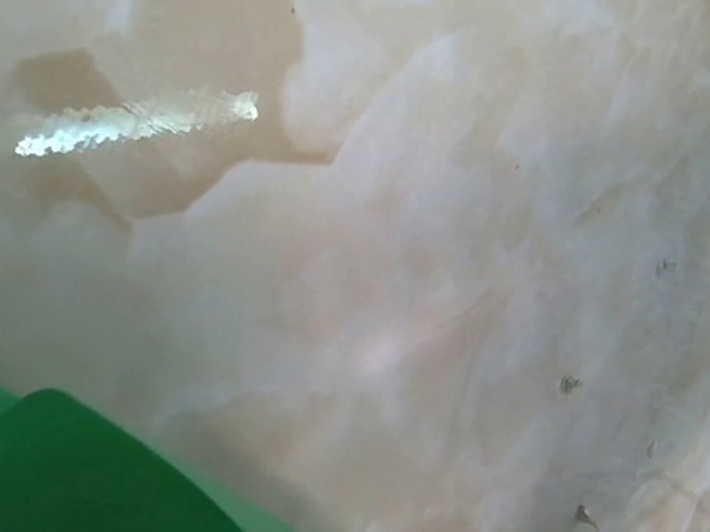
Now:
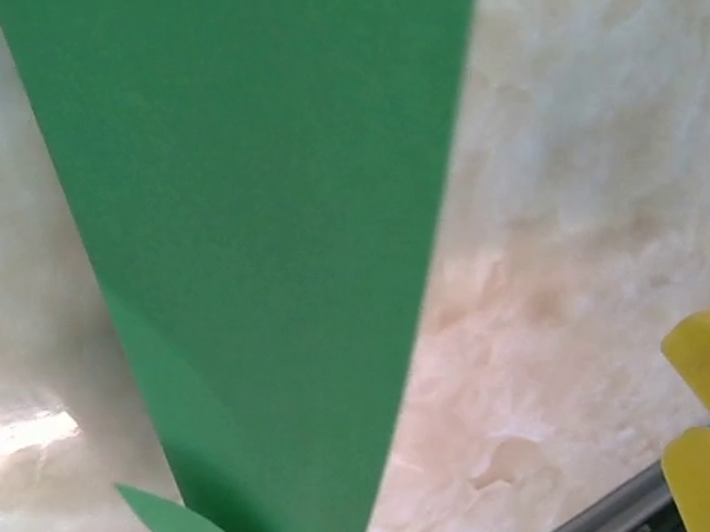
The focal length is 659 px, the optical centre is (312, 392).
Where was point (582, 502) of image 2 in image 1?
out of view
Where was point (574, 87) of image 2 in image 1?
out of view
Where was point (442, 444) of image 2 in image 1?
[668, 506]
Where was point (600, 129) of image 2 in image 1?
out of view
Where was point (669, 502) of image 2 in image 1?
out of view
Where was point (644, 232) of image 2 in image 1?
out of view
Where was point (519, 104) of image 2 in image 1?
out of view
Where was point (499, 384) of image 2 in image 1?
out of view
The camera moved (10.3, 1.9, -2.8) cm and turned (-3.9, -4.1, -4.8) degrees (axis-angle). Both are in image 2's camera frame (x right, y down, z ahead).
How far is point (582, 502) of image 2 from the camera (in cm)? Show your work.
Match in image 1: out of view, so can't triangulate
Estimated depth ≈ 39.3 cm
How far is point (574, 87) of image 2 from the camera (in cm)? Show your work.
Match in image 1: out of view, so can't triangulate
Estimated depth ≈ 24.4 cm
